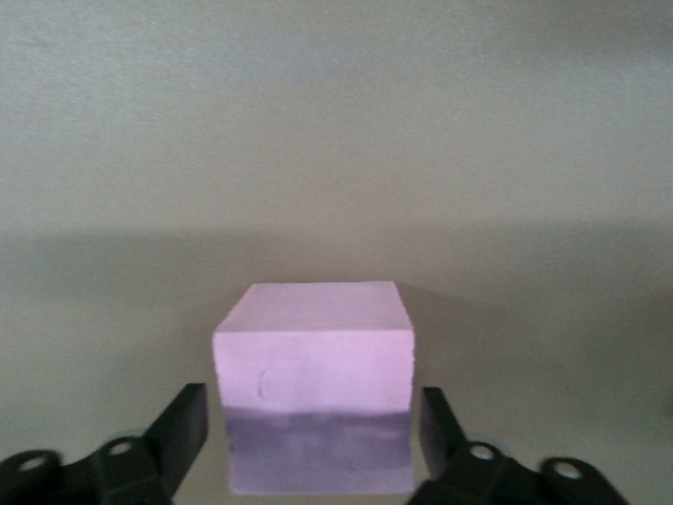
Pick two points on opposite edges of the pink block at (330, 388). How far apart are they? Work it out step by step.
Actual size ≈ 6.0 cm
Opposite edges: (219, 390), (413, 387)
Size in the image = √((413 - 219)² + (390 - 387)²) = 194 px
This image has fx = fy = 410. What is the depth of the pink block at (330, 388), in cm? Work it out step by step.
Distance from the camera = focal length × actual size / size in the image = 410 × 6.0 / 194 = 12.7 cm
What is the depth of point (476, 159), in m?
0.165
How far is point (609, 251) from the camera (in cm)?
17.5
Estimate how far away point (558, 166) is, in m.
0.166
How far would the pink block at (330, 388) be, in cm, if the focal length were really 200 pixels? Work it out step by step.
Distance from the camera = focal length × actual size / size in the image = 200 × 6.0 / 194 = 6.2 cm
